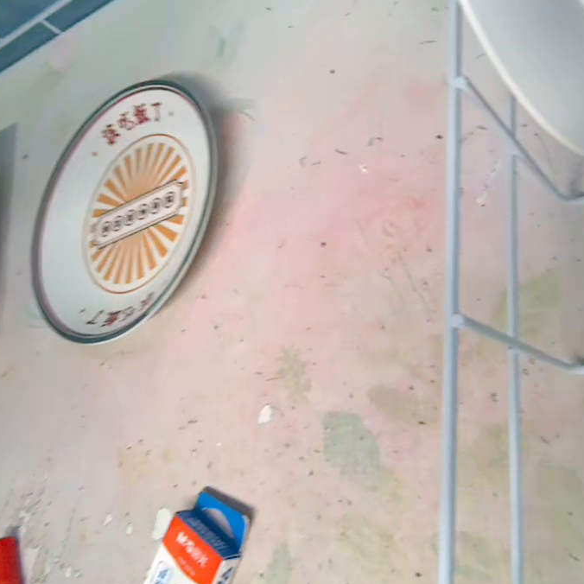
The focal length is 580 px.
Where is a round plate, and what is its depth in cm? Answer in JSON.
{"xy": [133, 180], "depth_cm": 48.8}
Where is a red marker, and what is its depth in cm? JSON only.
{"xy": [7, 555], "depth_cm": 43.6}
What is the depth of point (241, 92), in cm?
45.1
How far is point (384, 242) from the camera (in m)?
0.354
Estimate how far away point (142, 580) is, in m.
0.380
